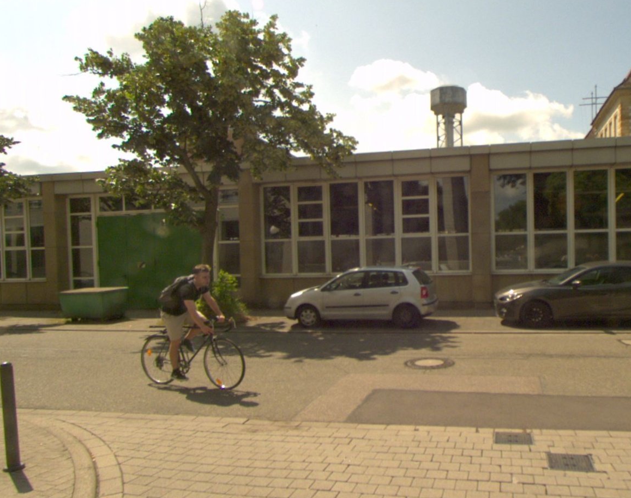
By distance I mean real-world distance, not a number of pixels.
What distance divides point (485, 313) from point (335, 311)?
512 cm

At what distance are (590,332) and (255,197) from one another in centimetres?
1122

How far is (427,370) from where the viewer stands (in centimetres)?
809

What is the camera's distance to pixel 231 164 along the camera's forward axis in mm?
13267

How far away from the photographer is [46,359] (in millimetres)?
10614

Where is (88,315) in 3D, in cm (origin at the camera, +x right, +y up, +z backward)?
(-631, -199, -1581)

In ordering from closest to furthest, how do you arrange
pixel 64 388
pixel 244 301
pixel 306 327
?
pixel 64 388
pixel 306 327
pixel 244 301

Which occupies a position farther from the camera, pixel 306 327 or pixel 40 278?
pixel 40 278

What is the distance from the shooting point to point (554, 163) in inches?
531

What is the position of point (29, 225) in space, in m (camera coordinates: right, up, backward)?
(-10.27, 0.77, -21.02)

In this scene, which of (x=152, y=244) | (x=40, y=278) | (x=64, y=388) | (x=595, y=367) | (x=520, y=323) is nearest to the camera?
(x=595, y=367)

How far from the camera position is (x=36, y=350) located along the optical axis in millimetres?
11847

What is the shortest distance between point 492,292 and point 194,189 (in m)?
10.4

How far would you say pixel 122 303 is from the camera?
16.4m

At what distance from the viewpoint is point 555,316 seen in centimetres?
1014

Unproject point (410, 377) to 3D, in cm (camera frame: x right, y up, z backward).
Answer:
(157, -203, -762)

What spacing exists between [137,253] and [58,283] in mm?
3120

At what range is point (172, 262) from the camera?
61.3ft

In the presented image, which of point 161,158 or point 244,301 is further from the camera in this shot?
point 244,301

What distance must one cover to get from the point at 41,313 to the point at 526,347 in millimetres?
17674

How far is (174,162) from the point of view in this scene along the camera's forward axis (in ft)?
46.6

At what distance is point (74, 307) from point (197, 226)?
4.72 meters

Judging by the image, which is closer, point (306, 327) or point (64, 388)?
point (64, 388)
